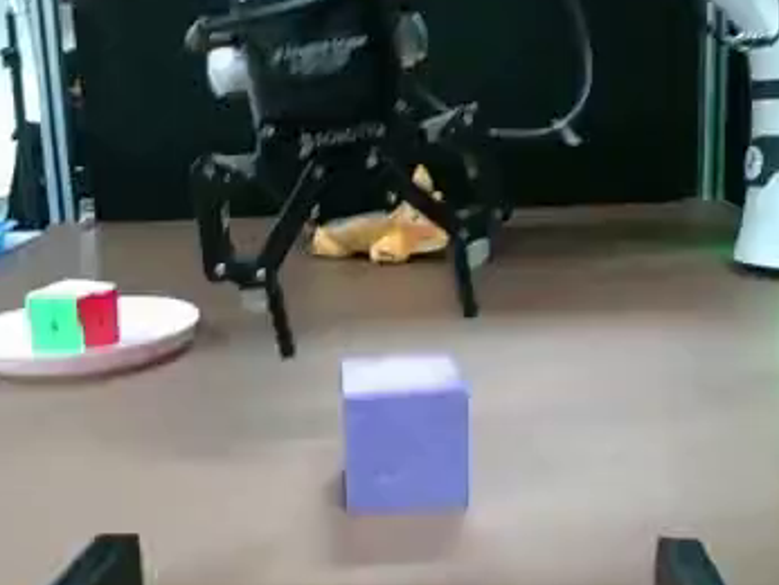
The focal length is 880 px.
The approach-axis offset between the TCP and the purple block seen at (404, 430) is 25.3 cm.
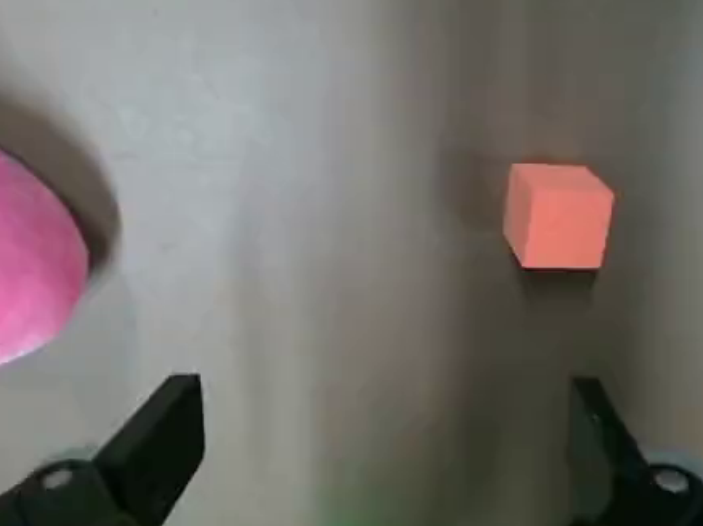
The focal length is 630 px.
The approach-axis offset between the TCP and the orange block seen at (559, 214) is 28.6 cm.
